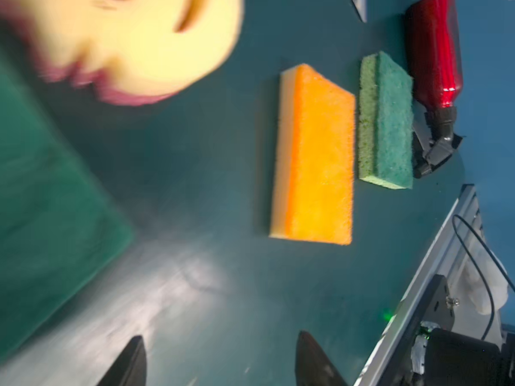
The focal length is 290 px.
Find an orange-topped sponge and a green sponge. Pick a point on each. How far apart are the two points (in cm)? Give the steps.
Orange-topped sponge: at (316, 109), depth ≈ 20.9 cm
Green sponge: at (385, 101), depth ≈ 27.6 cm
Offset in the image plane ≈ 9.2 cm
Depth offset = 27.6 - 20.9 = 6.7 cm
Straight-line distance = sqrt(offset in the image plane^2 + depth offset^2) = sqrt(9.2^2 + 6.7^2) = 11.4 cm
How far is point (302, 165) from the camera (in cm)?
19.6
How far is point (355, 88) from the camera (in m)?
0.28
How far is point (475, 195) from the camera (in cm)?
49.9
